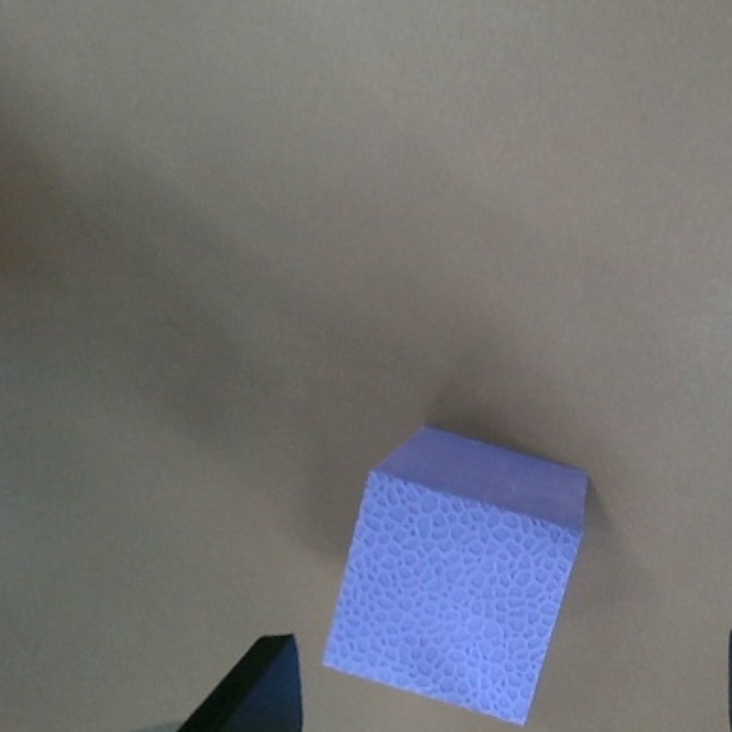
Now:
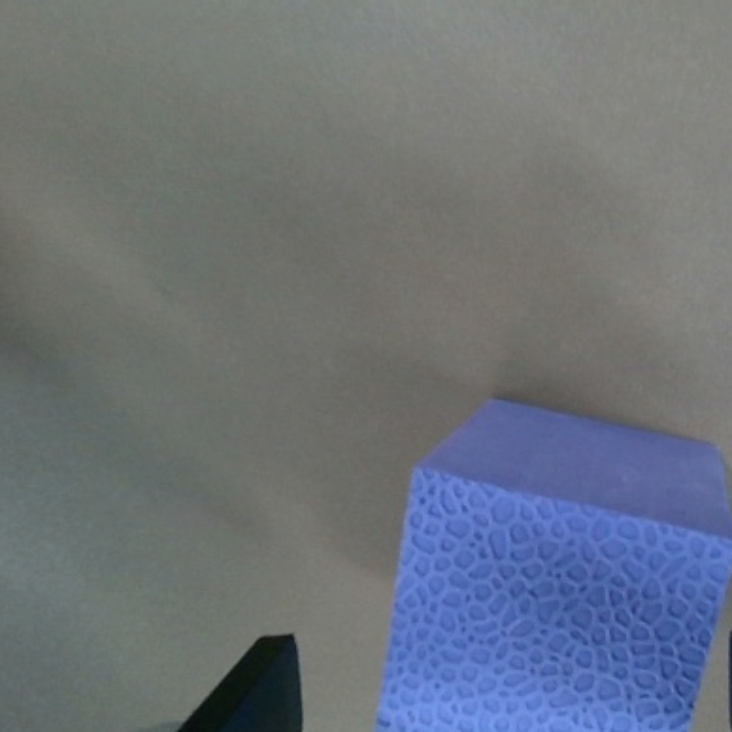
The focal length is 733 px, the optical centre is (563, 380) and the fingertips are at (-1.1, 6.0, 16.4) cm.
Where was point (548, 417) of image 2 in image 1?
[465, 443]
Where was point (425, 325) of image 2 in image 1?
[378, 368]
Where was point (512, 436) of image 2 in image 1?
[438, 454]
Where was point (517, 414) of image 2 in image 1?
[444, 439]
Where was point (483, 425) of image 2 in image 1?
[418, 445]
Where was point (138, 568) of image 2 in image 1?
[130, 544]
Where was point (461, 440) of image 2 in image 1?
[402, 454]
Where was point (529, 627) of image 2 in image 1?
[440, 585]
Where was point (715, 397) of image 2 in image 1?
[588, 436]
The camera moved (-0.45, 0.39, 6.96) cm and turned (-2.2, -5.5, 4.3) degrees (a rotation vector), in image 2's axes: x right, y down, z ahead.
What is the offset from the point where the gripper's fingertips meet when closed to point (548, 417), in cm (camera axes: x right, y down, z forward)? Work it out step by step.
Same point in image 1: (465, 443)
Lens distortion: small
With the camera's turn undone = (465, 443) rotated by (2.2, 5.5, -4.3) degrees = (540, 419)
Parallax in x = 540 − 548 = -8 px, too small to triangulate
Depth ≈ 18.1 cm
Right of the camera = (x − centre x) × depth ÷ focal length = (548 − 563) × 18.1 ÷ 733 = -0.4 cm
Down from the camera = (y − centre y) × depth ÷ focal length = (417 − 380) × 18.1 ÷ 733 = 0.9 cm
From the fingertips = (right, down, depth) − fingertips = (-0.4, 0.9, 18.1) − (-1.1, 6.0, 16.4) = (0.7, -5.1, 1.7) cm
Between the fingers? no
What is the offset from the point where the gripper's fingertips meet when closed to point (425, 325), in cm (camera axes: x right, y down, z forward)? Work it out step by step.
Same point in image 1: (378, 368)
Lens distortion: small, but the parallax is too slight for a reliable depth
Depth ≈ 18.9 cm
Right of the camera = (x − centre x) × depth ÷ focal length = (425 − 563) × 18.9 ÷ 733 = -3.6 cm
Down from the camera = (y − centre y) × depth ÷ focal length = (325 − 380) × 18.9 ÷ 733 = -1.4 cm
From the fingertips = (right, down, depth) − fingertips = (-3.6, -1.4, 18.9) − (-1.1, 6.0, 16.4) = (-2.5, -7.4, 2.5) cm
Between the fingers? no
